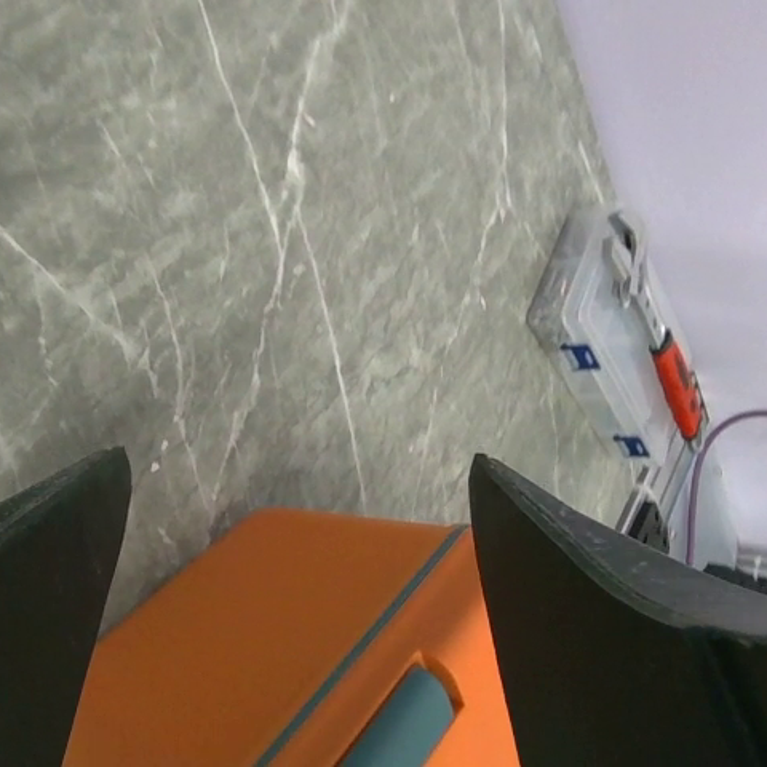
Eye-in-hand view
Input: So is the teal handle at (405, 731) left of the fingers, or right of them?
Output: Right
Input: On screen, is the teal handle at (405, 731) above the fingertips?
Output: No
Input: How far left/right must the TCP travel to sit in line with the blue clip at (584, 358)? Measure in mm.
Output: 200 mm right
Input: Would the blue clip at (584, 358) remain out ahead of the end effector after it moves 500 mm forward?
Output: No
